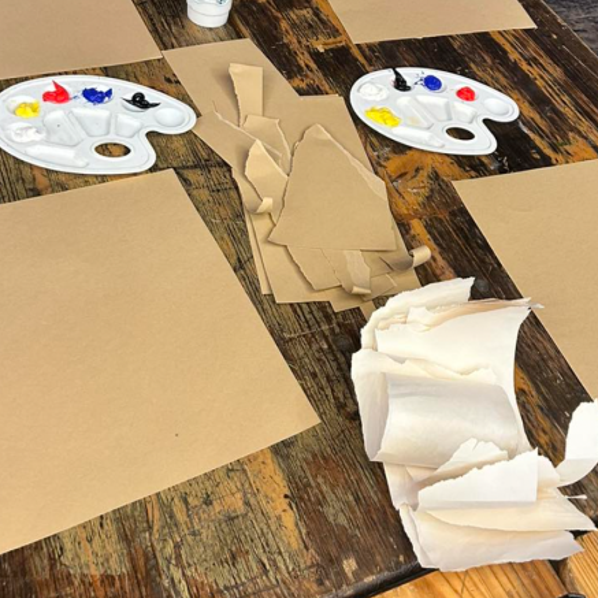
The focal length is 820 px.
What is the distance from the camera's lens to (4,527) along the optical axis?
649mm

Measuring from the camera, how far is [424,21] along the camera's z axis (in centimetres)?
125

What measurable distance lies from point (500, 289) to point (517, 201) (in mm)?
158

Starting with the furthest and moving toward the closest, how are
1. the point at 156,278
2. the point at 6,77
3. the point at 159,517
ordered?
the point at 6,77, the point at 156,278, the point at 159,517

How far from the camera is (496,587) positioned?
2.28 ft

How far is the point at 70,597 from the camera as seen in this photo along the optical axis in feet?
2.06

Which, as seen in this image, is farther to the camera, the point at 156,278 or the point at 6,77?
the point at 6,77

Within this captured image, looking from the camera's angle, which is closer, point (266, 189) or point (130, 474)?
point (130, 474)

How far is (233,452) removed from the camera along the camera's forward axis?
2.38 feet

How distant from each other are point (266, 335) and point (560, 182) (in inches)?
19.2

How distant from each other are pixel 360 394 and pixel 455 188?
0.37 meters

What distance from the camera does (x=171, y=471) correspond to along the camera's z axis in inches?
27.7

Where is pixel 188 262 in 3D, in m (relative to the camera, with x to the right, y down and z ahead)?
(-0.12, -0.04, 0.86)

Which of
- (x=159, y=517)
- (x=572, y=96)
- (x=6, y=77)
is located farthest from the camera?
(x=572, y=96)

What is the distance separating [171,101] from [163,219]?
20cm

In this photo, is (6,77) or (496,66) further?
(496,66)

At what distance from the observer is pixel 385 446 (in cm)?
71

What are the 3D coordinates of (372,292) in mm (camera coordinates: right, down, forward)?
(79, -7, 878)

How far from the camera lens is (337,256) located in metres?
0.89

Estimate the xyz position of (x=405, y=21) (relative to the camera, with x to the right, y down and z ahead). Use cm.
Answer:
(16, -42, 124)

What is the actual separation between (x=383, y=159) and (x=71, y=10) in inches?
18.7

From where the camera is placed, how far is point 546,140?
112cm

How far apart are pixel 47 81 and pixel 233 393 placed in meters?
0.49
